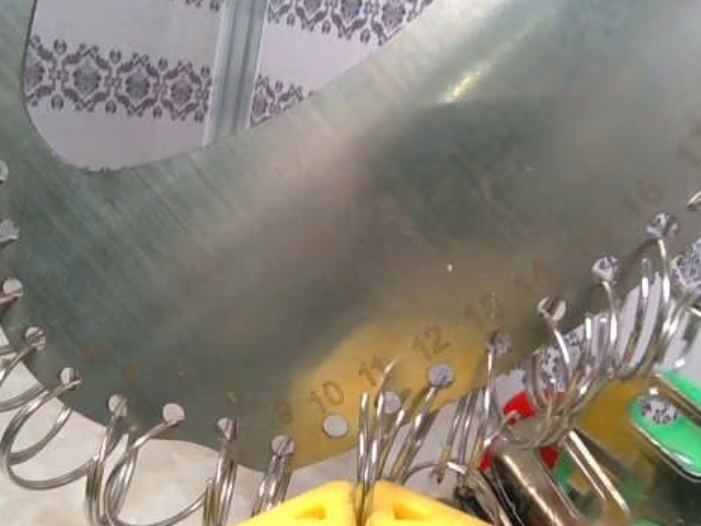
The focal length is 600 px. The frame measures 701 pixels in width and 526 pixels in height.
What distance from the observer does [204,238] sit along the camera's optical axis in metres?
0.096

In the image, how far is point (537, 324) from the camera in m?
0.093

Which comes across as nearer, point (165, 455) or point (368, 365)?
point (368, 365)

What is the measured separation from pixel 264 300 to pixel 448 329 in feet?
0.099

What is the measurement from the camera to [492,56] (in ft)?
0.282

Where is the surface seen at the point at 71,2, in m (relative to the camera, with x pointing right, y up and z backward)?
(-0.285, 0.267, -0.618)

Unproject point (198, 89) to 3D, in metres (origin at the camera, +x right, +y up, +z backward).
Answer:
(-0.192, 0.219, -0.762)

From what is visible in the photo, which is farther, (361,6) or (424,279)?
(361,6)

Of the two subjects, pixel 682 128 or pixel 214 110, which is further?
pixel 214 110

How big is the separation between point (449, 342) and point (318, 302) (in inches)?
0.87

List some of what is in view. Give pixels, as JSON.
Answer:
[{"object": "keyring", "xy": [365, 442]}]

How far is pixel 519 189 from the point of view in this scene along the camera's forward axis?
0.089 meters

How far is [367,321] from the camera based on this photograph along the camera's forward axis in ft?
0.314

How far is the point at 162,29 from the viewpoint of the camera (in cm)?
69.7

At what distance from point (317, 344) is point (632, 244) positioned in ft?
0.169

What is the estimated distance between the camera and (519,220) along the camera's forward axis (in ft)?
0.295

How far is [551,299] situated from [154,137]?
28.52 inches

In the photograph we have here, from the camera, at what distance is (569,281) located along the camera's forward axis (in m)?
0.091
